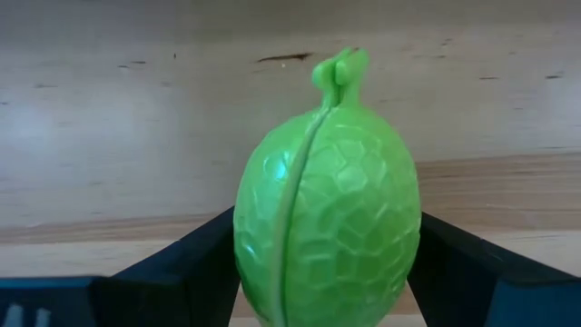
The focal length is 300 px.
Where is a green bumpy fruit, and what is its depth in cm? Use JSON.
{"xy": [327, 237], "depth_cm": 6.7}
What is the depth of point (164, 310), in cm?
5.1
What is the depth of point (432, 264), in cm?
7.8
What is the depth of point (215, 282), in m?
0.073
